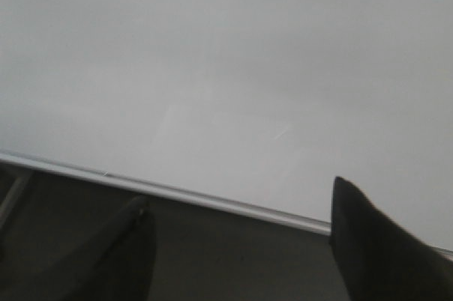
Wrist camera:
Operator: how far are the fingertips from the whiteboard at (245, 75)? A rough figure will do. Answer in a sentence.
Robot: Measured at the fingertips, my distance to the whiteboard is 25 centimeters.
